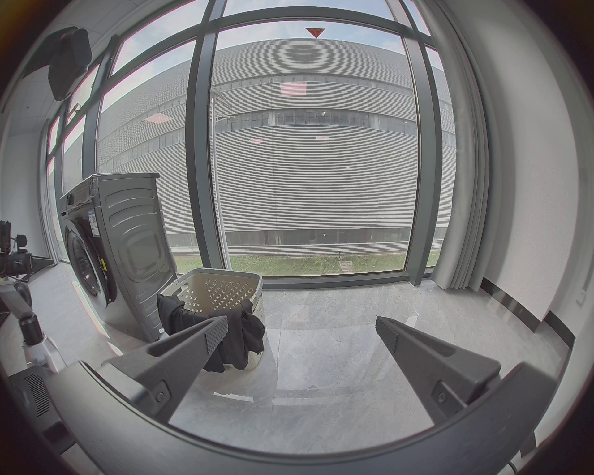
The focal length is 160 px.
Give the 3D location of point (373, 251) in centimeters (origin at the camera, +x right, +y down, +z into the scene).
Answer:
(55.7, 10.4, 110.4)

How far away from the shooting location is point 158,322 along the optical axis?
62.1 cm

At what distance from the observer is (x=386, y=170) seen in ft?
3.015

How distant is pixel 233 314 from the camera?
0.404 metres

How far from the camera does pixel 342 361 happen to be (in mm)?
566

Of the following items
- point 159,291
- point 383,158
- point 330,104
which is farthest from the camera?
point 383,158

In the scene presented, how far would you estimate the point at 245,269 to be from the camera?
44.78 inches

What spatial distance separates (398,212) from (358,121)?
2.160 feet

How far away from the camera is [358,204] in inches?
39.10

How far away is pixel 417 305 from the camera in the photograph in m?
0.826

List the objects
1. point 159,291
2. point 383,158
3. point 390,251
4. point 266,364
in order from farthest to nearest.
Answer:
1. point 390,251
2. point 383,158
3. point 159,291
4. point 266,364

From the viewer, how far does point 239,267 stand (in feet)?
3.727

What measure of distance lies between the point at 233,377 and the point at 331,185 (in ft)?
3.619

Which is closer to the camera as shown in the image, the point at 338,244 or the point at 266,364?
the point at 266,364

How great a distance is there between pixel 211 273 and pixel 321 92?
1.171 m

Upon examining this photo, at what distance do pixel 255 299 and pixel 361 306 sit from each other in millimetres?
690

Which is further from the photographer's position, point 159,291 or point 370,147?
point 370,147

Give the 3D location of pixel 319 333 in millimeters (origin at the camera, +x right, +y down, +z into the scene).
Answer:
(111, 479, 725)

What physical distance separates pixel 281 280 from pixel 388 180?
3.301ft

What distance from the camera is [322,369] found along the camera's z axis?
0.541 meters

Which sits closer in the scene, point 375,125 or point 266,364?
point 266,364

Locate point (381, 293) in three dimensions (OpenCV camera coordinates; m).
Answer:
(0.575, 0.384, 0.985)

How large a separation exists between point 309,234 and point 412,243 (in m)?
0.783
